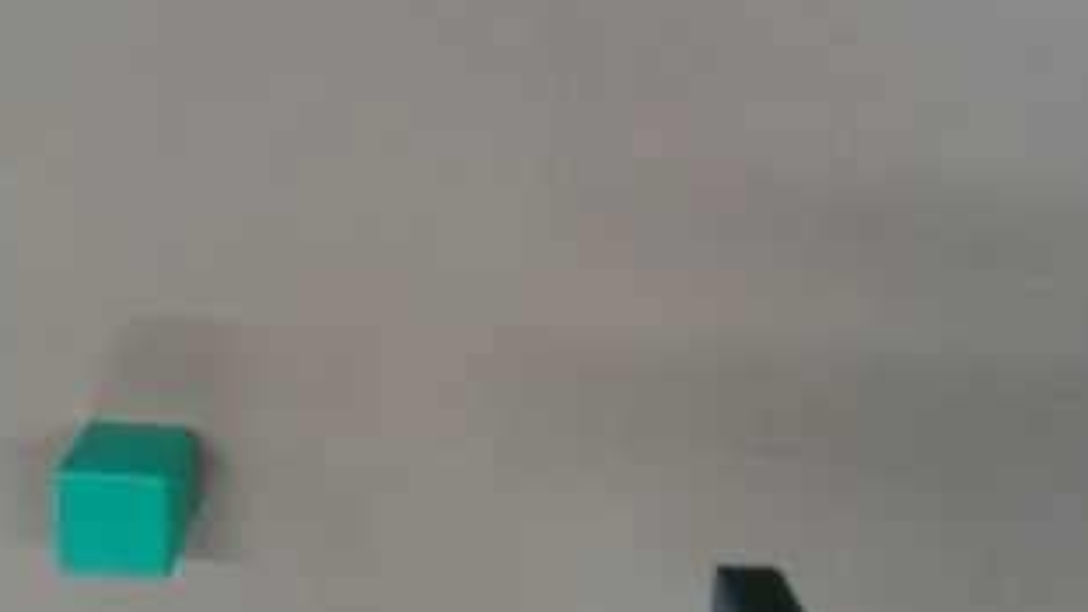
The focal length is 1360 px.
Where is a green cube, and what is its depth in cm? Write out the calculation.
Position in the image: (124, 498)
Edge pixels: (120, 574), (128, 423)
Apparent size = √((128 - 120)² + (574 - 423)²) = 151 px
Actual size ≈ 6.5 cm
Distance = focal length × actual size / apparent size = 1360 × 6.5 / 151 = 58.5 cm
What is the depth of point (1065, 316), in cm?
59.0
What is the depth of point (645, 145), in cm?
58.3
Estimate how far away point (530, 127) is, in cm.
58.4
